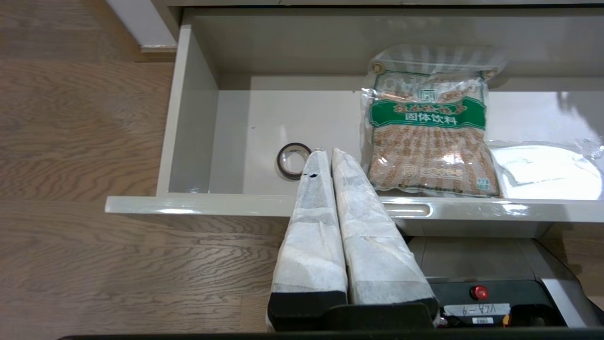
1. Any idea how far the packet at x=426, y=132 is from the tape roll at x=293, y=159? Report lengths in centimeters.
23.4
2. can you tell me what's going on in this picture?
a gripper with two pale, worn fingers is reaching over an open drawer that holds a roll of tape, a bag with a green label and another clear packet with something white in it.
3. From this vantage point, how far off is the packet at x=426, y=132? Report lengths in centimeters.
51.0
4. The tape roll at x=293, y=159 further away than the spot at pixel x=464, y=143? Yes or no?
yes
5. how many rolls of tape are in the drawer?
just one
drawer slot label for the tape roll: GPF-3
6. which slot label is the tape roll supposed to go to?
the tape roll should go to GPF-3.
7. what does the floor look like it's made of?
the floor looks like it's made of wood.
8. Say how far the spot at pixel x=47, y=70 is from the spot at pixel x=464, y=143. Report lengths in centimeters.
140.4
